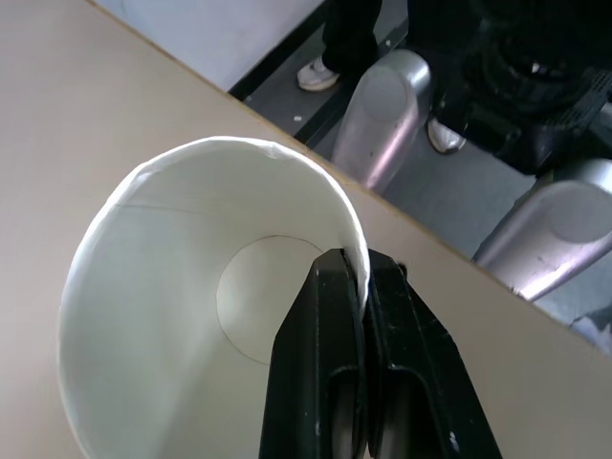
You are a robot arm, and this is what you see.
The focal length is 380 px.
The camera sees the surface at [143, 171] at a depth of 0.078 metres.
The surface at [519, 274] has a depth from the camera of 0.393 metres.
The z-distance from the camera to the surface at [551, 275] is 0.372 metres.
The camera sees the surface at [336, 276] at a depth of 0.074 metres.
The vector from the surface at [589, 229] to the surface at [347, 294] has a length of 0.355 metres.
